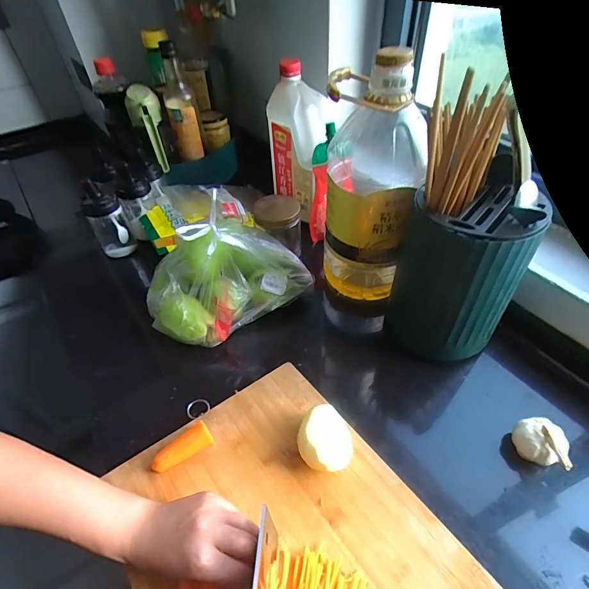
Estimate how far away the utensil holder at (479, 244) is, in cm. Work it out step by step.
Endpoints: (509, 153), (407, 350)
Real span ≈ 29.5 cm
Span in pixels = √((509 - 407)² + (350 - 153)²) = 222 px
Focal length ≈ 370 px
Depth = focal length · real span / span in pixels = 370 · 29.5 / 222 = 49.2 cm
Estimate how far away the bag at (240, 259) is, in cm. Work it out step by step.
Endpoints: (265, 231), (173, 339)
Real span ≈ 20.9 cm
Span in pixels = √((265 - 173)² + (339 - 231)²) = 142 px
Depth = focal length · real span / span in pixels = 370 · 20.9 / 142 = 54.5 cm
